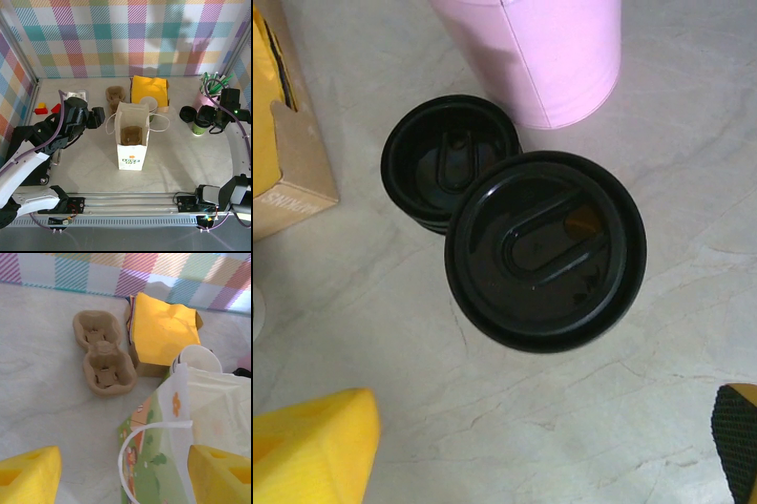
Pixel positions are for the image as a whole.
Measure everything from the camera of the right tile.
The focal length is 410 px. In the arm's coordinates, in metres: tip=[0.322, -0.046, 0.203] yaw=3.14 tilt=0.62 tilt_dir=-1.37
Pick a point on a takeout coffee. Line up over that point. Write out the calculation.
Takeout coffee: pixel (544, 250)
Going straight down, the gripper lands at: (587, 344)
Offset right in the image ≈ -0.011 m
Offset up in the image ≈ 0.047 m
Image right, in the arm's axes = (cos(yaw), sin(yaw)) = (cos(3.14), sin(3.14)) = (-1.000, 0.002)
Image up, in the arm's axes = (-sin(yaw), cos(yaw)) = (-0.002, -1.000)
Move = offset right × image right + offset up × image up = -0.011 × (-1.000, 0.002) + 0.047 × (-0.002, -1.000) = (0.011, -0.047) m
Target = tip + move = (0.322, -0.046) + (0.011, -0.047) = (0.333, -0.093) m
Length of the move = √(0.011² + (-0.047)²) = 0.048 m
Lined up to begin with (within 0.02 m)? 0.048 ≥ 0.02, so no
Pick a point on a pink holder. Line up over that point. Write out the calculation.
Pink holder: pixel (534, 53)
Going straight down, the gripper lands at: (587, 344)
Offset right in the image ≈ -0.017 m
Offset up in the image ≈ 0.150 m
Image right, in the arm's axes = (cos(yaw), sin(yaw)) = (cos(3.14), sin(3.14)) = (-1.000, 0.002)
Image up, in the arm's axes = (-sin(yaw), cos(yaw)) = (-0.002, -1.000)
Move = offset right × image right + offset up × image up = -0.017 × (-1.000, 0.002) + 0.150 × (-0.002, -1.000) = (0.017, -0.150) m
Target = tip + move = (0.322, -0.046) + (0.017, -0.150) = (0.339, -0.196) m
Length of the move = √(0.017² + (-0.150)²) = 0.151 m
Lined up to begin with (within 0.02 m)? 0.151 ≥ 0.02, so no
